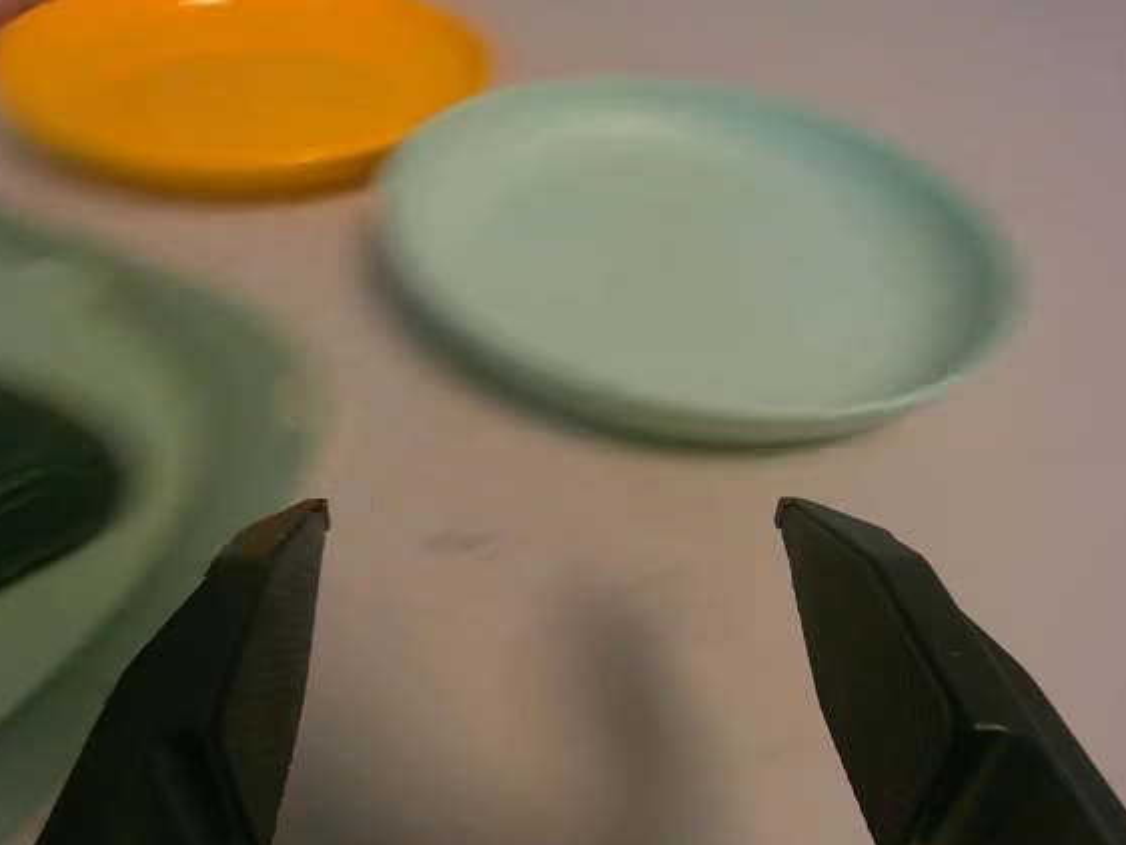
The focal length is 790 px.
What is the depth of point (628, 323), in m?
0.236
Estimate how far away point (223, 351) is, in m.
0.220
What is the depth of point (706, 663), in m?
0.172
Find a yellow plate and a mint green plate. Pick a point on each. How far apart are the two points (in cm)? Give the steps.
Yellow plate: at (175, 95), depth ≈ 30.5 cm
Mint green plate: at (680, 261), depth ≈ 25.9 cm
Difference across the image ≈ 20.1 cm
Depth difference = 30.5 - 25.9 = 4.6 cm
Straight-line distance = √(difference across the image² + depth difference²) = √(20.1² + 4.6²) = 20.6 cm
